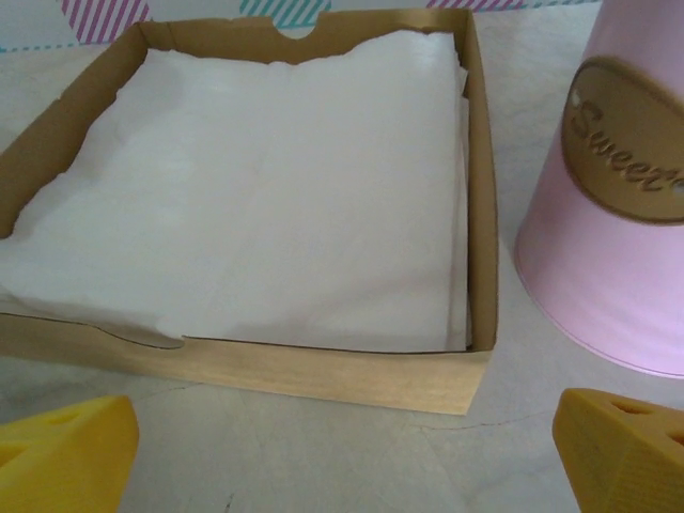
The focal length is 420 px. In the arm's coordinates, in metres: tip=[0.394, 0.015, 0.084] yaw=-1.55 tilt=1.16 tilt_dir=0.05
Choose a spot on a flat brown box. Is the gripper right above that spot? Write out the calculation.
Flat brown box: at (321, 368)
Spot straight below the gripper: (359, 488)
Gap right in the picture ≈ -0.009 m
Gap up in the picture ≈ 0.026 m
Picture right, in the arm's axes = (cos(yaw), sin(yaw)) = (cos(-1.55), sin(-1.55)) = (0.021, -1.000)
Picture up, in the arm's axes = (-sin(yaw), cos(yaw)) = (1.000, 0.021)
Move = gap right × picture right + gap up × picture up = -0.009 × (0.021, -1.000) + 0.026 × (1.000, 0.021) = (0.026, 0.010) m
Target = tip + move = (0.394, 0.015) + (0.026, 0.010) = (0.420, 0.025) m
Distance to move = √(0.026² + 0.010²) = 0.028 m
Lined up (within 0.02 m)? 0.028 ≥ 0.02, so no
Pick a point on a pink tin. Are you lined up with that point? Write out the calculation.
Pink tin: at (609, 267)
Spot straight below the gripper: (359, 488)
Gap right in the picture ≈ 0.087 m
Gap up in the picture ≈ 0.053 m
Picture right, in the arm's axes = (cos(yaw), sin(yaw)) = (cos(-1.55), sin(-1.55)) = (0.021, -1.000)
Picture up, in the arm's axes = (-sin(yaw), cos(yaw)) = (1.000, 0.021)
Move = gap right × picture right + gap up × picture up = 0.087 × (0.021, -1.000) + 0.053 × (1.000, 0.021) = (0.055, -0.086) m
Target = tip + move = (0.394, 0.015) + (0.055, -0.086) = (0.449, -0.071) m
Distance to move = √(0.055² + (-0.086)²) = 0.102 m
Lined up (within 0.02 m)? 0.102 ≥ 0.02, so no
